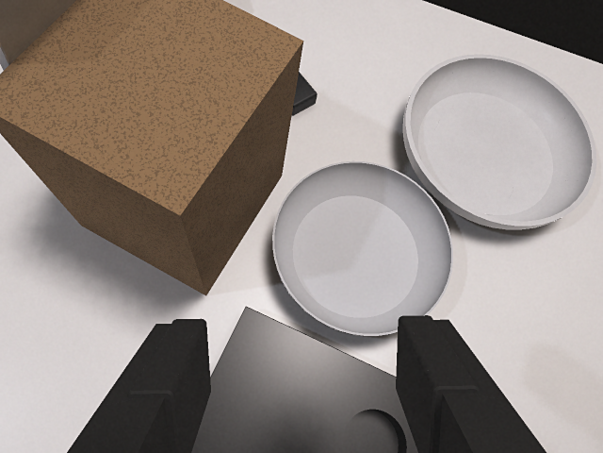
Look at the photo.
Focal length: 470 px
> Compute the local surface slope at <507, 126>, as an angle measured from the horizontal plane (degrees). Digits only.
0
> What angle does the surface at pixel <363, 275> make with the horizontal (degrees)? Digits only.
0
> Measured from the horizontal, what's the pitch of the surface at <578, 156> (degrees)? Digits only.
68
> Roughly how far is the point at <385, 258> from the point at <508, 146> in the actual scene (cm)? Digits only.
14
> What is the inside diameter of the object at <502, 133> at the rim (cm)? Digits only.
14
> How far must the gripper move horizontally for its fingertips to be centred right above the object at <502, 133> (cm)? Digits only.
24
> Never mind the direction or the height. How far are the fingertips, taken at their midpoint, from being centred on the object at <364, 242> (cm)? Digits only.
10
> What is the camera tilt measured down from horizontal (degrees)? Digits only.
68
